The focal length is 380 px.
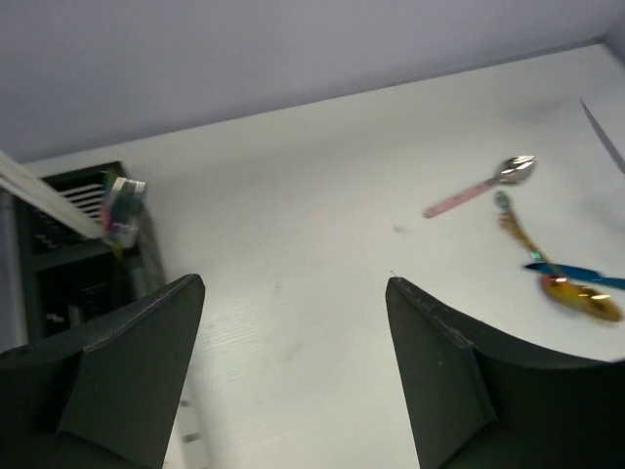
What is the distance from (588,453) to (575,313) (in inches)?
22.94

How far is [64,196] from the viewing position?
0.399m

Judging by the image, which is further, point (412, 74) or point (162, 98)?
point (412, 74)

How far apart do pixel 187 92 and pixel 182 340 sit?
48.6cm

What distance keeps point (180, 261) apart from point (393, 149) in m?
0.364

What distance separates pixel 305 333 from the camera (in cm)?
47.4

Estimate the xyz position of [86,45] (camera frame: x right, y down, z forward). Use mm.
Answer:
(-249, -218, 422)

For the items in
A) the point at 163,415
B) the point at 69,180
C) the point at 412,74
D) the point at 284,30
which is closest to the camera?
the point at 163,415

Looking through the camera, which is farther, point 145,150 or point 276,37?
point 145,150

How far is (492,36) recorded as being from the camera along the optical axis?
66.2 cm

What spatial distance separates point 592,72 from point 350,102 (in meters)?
0.500

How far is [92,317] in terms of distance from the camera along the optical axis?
1.421 feet

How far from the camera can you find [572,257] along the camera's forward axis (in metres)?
0.559

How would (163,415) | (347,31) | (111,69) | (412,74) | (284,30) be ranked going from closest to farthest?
(163,415) → (111,69) → (284,30) → (347,31) → (412,74)

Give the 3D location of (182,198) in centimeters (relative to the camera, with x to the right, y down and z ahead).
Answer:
(-17.7, -5.9, 53.4)

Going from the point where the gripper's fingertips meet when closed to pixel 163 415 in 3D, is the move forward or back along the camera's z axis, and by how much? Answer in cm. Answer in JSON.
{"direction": "back", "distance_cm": 3.8}

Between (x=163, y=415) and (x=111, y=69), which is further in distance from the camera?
(x=111, y=69)

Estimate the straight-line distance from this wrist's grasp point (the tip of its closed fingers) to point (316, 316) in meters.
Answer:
0.345

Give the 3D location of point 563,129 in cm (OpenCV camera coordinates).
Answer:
(45.0, -19.6, 66.4)

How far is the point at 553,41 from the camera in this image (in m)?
0.742

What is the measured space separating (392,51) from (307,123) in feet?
0.583

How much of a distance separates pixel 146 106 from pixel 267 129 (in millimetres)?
176

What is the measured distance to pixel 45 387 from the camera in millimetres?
62

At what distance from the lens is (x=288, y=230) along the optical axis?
1.742ft

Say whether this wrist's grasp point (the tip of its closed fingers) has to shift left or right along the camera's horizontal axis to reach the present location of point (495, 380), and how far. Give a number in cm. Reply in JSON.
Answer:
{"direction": "right", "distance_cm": 3.8}

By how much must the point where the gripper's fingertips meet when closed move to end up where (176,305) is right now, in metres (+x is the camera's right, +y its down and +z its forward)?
(-0.037, 0.004, -0.028)

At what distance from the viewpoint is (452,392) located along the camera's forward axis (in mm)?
85
